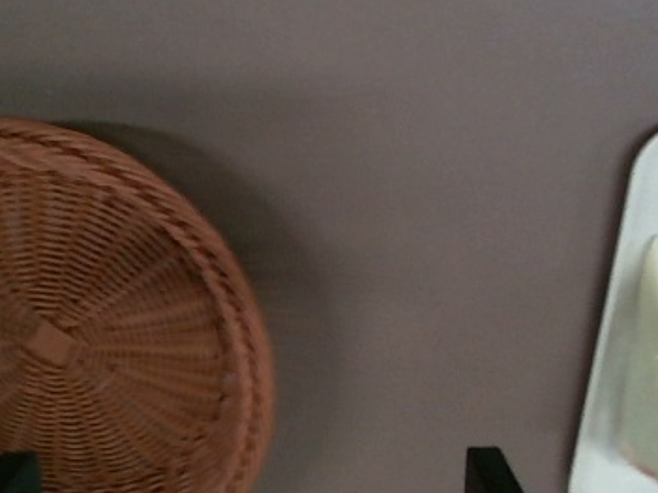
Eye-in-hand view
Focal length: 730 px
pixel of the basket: (30, 342)
